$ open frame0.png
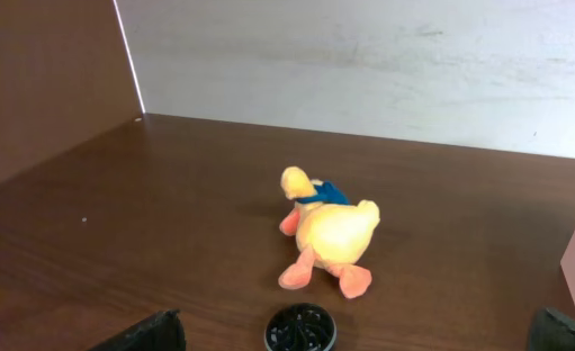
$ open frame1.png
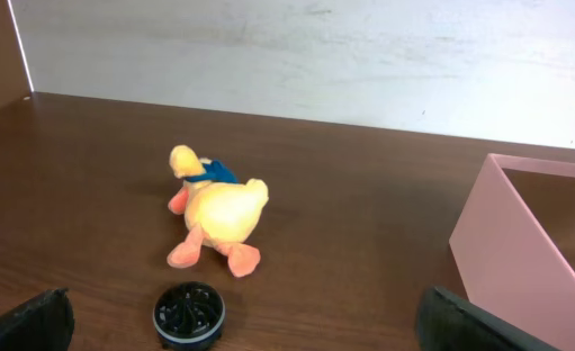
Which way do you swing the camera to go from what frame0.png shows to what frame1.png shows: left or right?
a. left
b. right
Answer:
b. right
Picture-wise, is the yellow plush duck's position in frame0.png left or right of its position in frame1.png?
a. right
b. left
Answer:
a. right
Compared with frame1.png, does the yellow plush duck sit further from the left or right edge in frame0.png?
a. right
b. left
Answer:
b. left
